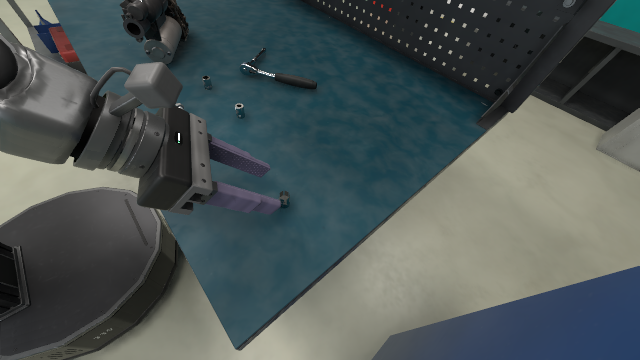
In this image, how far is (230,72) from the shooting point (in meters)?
0.644

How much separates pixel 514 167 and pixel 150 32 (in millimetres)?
2274

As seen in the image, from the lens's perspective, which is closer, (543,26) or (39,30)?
(543,26)

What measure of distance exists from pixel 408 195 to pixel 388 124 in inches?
8.50

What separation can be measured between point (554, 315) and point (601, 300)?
0.058 metres

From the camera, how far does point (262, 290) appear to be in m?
0.316

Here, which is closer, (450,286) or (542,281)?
(450,286)

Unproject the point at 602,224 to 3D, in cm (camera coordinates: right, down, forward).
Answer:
(186.1, 29.3, 153.7)

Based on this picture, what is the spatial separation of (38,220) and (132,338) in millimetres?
563

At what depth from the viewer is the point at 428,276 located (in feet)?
3.859

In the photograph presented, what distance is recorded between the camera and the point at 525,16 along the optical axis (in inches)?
23.13

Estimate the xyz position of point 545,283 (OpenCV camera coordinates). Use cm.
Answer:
(118.9, 54.6, 123.0)

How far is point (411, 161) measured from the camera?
0.511 m

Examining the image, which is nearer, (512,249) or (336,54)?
(336,54)

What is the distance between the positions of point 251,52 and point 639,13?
13.149 feet

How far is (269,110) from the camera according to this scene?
56.1 cm

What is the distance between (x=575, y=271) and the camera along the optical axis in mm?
1296

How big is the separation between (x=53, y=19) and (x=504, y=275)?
4.347 meters

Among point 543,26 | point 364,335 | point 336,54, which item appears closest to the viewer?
point 543,26

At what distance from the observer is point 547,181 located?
5.690ft

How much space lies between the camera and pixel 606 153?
2.044m

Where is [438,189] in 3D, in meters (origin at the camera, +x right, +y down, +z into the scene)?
(0.787, 0.063, 1.551)

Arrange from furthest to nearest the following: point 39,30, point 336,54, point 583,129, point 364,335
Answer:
point 583,129 > point 39,30 > point 364,335 > point 336,54
